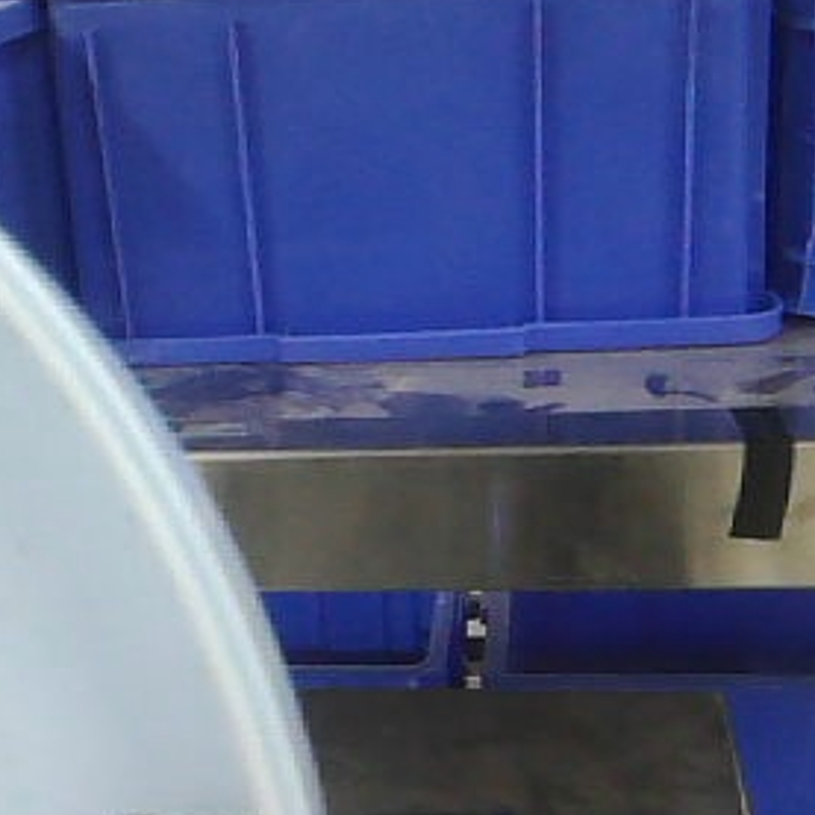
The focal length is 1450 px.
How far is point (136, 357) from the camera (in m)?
0.721
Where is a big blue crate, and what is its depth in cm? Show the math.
Position in the image: (492, 160)
Edges: (72, 196), (761, 138)
Span in the image = √((761 - 72)² + (196 - 138)²) = 691 px
Physical span ≈ 32.2 cm
Depth = focal length · physical span / span in the image = 1450 · 32.2 / 691 = 67.6 cm
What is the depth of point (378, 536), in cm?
56.3
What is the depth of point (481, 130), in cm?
66.7
